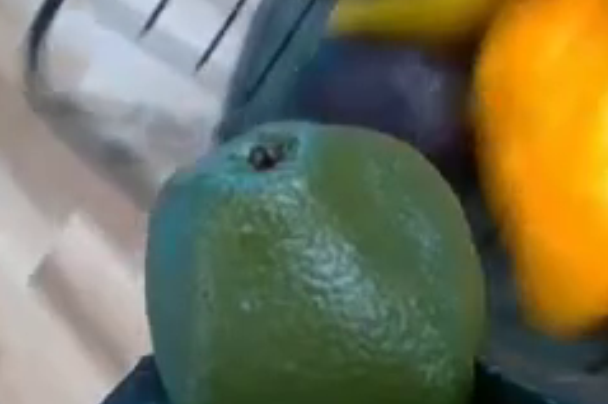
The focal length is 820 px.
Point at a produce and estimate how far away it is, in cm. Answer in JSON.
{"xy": [314, 273], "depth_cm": 8.3}
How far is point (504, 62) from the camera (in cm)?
24.9
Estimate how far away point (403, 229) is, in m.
0.088
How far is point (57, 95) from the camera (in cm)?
43.2
